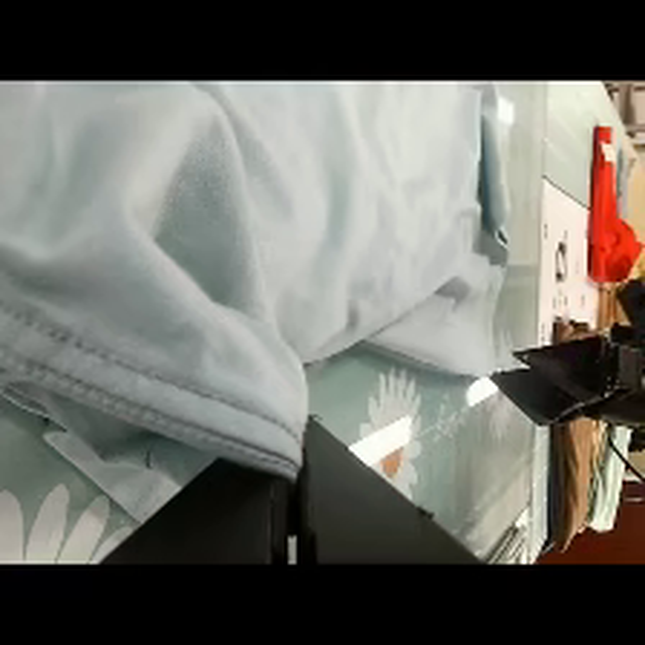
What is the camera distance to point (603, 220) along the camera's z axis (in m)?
1.255

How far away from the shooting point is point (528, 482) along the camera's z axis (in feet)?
2.851

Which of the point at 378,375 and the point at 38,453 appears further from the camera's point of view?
the point at 378,375

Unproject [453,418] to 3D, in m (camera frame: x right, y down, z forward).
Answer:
(0.135, 0.075, 0.609)

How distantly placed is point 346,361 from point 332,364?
0.72 inches

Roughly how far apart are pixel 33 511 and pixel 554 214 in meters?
0.855

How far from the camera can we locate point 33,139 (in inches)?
8.38

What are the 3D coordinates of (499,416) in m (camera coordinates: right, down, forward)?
(0.212, 0.088, 0.738)

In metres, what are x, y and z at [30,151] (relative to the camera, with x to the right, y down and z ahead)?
(-0.083, -0.056, 0.212)

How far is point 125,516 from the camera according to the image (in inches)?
10.54

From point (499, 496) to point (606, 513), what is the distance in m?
0.503

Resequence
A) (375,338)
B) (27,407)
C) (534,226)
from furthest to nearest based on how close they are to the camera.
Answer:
1. (534,226)
2. (375,338)
3. (27,407)

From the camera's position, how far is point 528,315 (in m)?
0.831

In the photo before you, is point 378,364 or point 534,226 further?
point 534,226

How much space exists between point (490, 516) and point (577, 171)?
0.595 m

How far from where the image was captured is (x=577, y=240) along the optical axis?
108.5 centimetres

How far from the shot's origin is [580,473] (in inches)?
39.37

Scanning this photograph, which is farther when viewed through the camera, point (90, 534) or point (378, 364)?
point (378, 364)

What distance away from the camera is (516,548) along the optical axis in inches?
32.57

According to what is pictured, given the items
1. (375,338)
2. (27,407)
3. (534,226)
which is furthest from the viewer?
(534,226)

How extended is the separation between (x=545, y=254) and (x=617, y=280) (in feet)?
1.927

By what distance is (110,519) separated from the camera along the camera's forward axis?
0.858ft

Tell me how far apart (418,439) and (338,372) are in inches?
5.97
